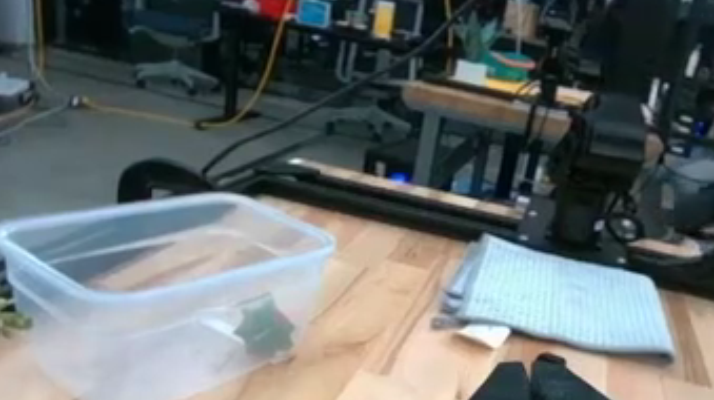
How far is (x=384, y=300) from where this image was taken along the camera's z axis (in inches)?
23.76

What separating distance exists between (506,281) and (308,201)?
11.24 inches

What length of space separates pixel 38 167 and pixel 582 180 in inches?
130.87

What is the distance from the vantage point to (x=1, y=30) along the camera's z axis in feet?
16.311

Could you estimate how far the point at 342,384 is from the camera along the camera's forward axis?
463 mm

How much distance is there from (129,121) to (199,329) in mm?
4489

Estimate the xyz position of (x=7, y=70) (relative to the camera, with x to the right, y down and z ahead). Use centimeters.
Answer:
(-224.0, -82.0, 493.8)

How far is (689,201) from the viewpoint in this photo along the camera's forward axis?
17.05 inches

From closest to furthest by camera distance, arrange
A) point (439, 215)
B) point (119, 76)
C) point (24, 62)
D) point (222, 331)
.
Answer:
point (222, 331) < point (439, 215) < point (24, 62) < point (119, 76)

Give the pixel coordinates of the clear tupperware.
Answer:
(161, 287)

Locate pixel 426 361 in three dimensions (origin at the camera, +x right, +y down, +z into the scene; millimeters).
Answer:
(53, 122, 505)

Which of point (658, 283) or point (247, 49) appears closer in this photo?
point (658, 283)

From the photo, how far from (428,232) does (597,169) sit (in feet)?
0.687

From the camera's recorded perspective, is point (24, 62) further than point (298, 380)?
Yes

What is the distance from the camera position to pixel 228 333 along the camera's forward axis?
0.423 metres

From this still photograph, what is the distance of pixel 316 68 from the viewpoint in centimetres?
506.2

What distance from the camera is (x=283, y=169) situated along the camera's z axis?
2.914 feet

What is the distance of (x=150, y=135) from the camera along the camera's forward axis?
438.8 centimetres
